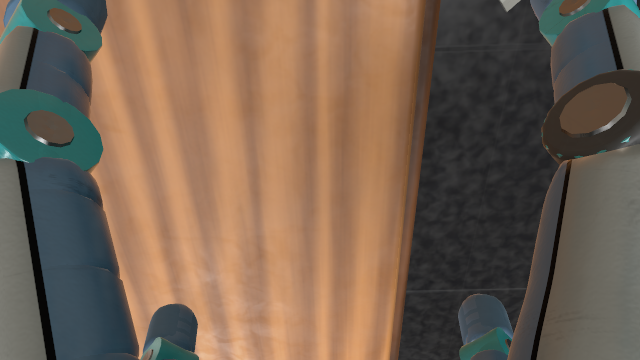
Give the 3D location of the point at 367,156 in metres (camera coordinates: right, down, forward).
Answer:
(0.048, -0.024, 0.459)

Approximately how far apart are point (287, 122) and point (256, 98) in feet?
0.123

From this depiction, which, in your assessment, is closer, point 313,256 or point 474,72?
point 313,256

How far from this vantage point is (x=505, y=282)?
1815 millimetres

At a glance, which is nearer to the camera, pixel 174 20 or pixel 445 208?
pixel 174 20

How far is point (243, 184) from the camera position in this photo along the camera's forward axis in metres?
0.479

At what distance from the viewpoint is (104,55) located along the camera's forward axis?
1.303ft

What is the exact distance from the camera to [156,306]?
1.940 ft

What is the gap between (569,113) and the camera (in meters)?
0.063

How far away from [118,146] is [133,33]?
0.119 m

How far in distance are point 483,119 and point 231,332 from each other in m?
1.063

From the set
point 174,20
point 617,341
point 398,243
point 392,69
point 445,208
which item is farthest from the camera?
point 445,208

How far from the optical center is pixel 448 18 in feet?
3.986

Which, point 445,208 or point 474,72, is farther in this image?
point 445,208

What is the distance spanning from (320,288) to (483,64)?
97.1 cm

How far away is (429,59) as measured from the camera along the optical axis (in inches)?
18.67

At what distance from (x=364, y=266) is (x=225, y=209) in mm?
181

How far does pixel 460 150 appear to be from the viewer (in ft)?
4.775

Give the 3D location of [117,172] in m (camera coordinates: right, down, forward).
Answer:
(-0.208, -0.008, 0.469)

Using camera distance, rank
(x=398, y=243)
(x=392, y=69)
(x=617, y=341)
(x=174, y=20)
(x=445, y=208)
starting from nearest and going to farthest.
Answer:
(x=617, y=341), (x=174, y=20), (x=392, y=69), (x=398, y=243), (x=445, y=208)

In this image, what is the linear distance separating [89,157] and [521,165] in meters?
1.587

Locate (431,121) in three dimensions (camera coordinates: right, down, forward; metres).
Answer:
(0.341, -0.179, 1.394)

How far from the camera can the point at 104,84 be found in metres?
0.413
